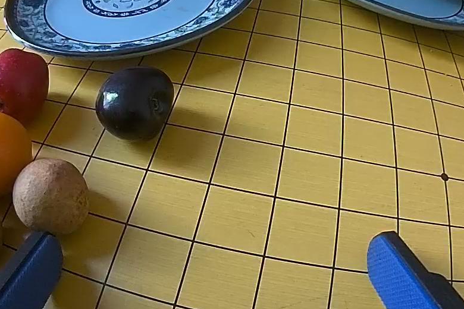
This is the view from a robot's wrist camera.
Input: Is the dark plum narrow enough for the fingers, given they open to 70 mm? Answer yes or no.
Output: yes
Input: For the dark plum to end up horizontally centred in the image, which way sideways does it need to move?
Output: right
